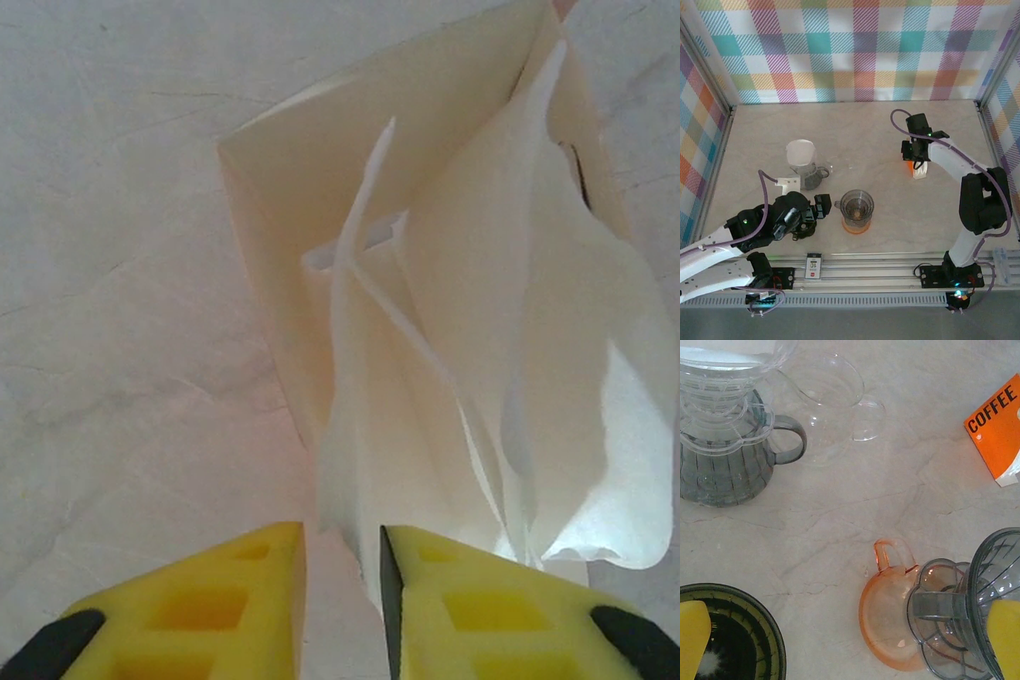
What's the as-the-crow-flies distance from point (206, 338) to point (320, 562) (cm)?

8.3 cm

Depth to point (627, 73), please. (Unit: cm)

18.1 cm

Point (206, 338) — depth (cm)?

18.6 cm

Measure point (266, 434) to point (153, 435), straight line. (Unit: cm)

3.8 cm

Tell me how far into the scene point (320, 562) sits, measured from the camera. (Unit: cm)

18.1 cm

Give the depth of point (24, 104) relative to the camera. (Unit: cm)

19.1 cm

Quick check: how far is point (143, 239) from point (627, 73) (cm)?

16.9 cm

